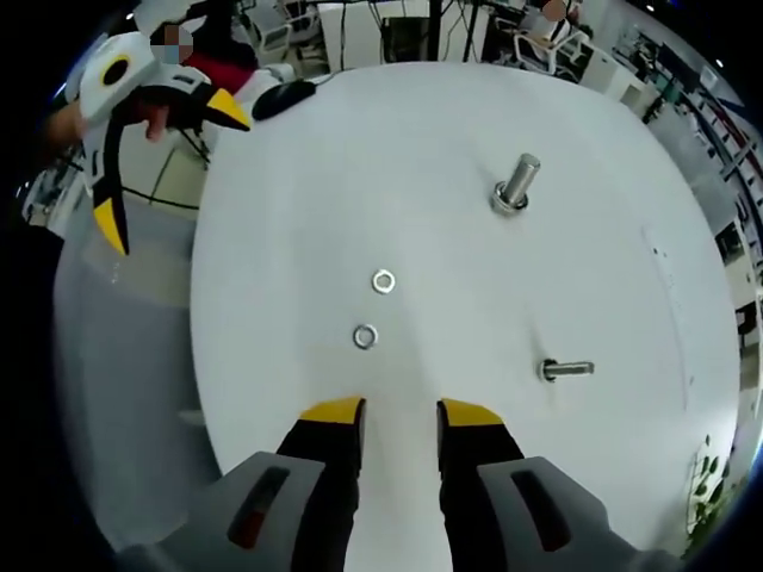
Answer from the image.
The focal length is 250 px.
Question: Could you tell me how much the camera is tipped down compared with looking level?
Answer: 71°

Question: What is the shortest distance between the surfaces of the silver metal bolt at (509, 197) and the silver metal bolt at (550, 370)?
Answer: 13.0 centimetres

